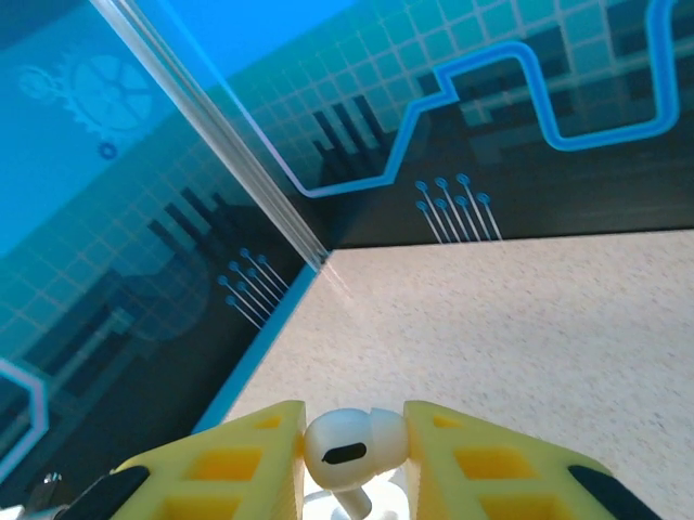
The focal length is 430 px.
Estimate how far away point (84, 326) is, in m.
0.650
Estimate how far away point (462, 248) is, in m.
0.721
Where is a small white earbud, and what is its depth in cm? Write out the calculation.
Position in the image: (349, 442)
Edge pixels: (326, 490), (379, 408)
Size in the image = √((379 − 326)² + (490 − 408)²) = 98 px
Real size ≈ 1.9 cm
Depth = focal length × real size ÷ size in the image = 430 × 1.9 ÷ 98 = 8.3 cm
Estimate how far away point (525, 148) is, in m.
0.552
